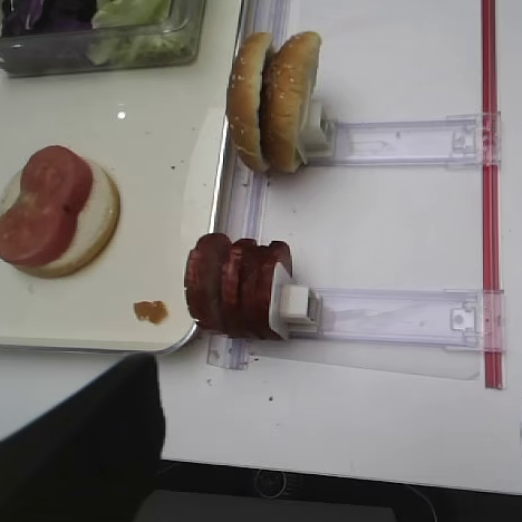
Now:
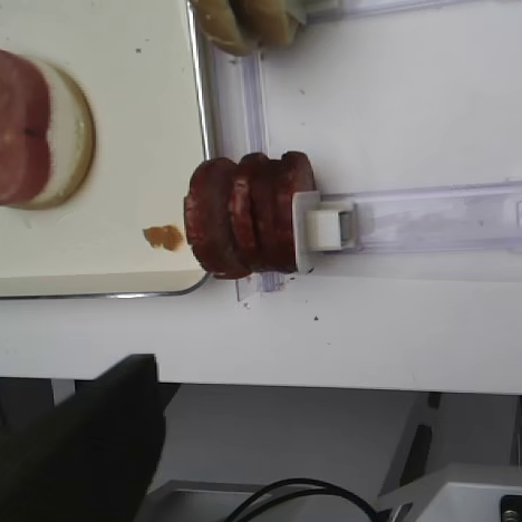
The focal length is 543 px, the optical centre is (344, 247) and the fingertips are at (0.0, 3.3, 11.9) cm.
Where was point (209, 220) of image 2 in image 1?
[205, 272]
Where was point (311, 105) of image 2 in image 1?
[300, 222]
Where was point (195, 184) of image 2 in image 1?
[201, 243]
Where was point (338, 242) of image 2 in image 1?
[305, 313]
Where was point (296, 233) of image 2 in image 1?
[272, 296]
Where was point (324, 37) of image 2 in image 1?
[318, 176]
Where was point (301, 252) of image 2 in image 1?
[274, 315]
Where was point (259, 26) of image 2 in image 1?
[274, 150]
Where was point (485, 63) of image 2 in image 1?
[433, 208]
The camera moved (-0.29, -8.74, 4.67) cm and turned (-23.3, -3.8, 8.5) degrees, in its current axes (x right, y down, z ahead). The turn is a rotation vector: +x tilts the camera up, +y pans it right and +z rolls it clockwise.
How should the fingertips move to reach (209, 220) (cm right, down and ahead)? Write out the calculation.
In image 1: (205, 272)
Lens distortion: small
Without the rotation = (205, 272) rotated by (23.3, 3.8, -8.5) degrees = (225, 64)
Shift in y = 64 - 220 = -156 px
Pixels from centre = 64 - 247 = -183 px
Depth = (focal length * move down - pixels from centre * move ahead) / shift = (543 * (-8.74) - (-183) * 4.67) / (-156) = (-4745.82 - (-854.61)) / (-156) = -3891.21 / (-156) = 24.9 cm
Right of the camera = (x - centre x) * depth / focal length = (209 - 344) * 24.9 / 543 = -6.2 cm
Down from the camera = (y - centre y) * depth / focal length = (220 - 247) * 24.9 / 543 = -1.2 cm
Offset = (right, down, depth) - fingertips = (-6.2, -1.2, 24.9) - (0.0, 3.3, 11.9) = (-6.2, -4.5, 13.0) cm
Between the fingers? no
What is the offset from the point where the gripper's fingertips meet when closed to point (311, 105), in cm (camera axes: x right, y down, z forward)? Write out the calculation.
In image 1: (300, 222)
Lens distortion: small
Without the rotation = (300, 222) rotated by (23.3, 3.8, -8.5) degrees = (312, -11)
Shift in y = -11 - 105 = -116 px
Pixels from centre = -11 - 247 = -258 px
Depth = (focal length * move down - pixels from centre * move ahead) / shift = (543 * (-8.74) - (-258) * 4.67) / (-116) = (-4745.82 - (-1204.86)) / (-116) = -3540.96 / (-116) = 30.5 cm
Right of the camera = (x - centre x) * depth / focal length = (311 - 344) * 30.5 / 543 = -1.9 cm
Down from the camera = (y - centre y) * depth / focal length = (105 - 247) * 30.5 / 543 = -8.0 cm
Offset = (right, down, depth) - fingertips = (-1.9, -8.0, 30.5) - (0.0, 3.3, 11.9) = (-1.9, -11.3, 18.6) cm
Between the fingers? no
